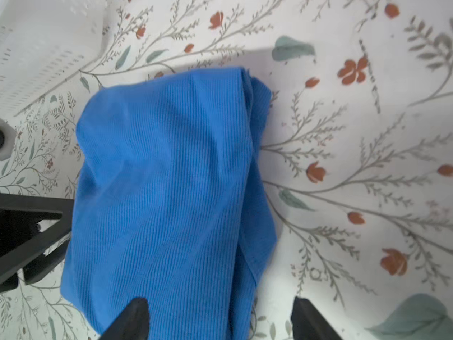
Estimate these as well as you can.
Q1. Relative to the hand, does the blue cloth at (173,231) fall on the left or right?
Options: right | left
A1. left

Q2. How far does the TCP still need to travel forward to reach the level of the blue cloth at (173,231)?
Options: 18.2 centimeters | 9.9 centimeters | 33.4 centimeters | 5.4 centimeters
A2. 5.4 centimeters

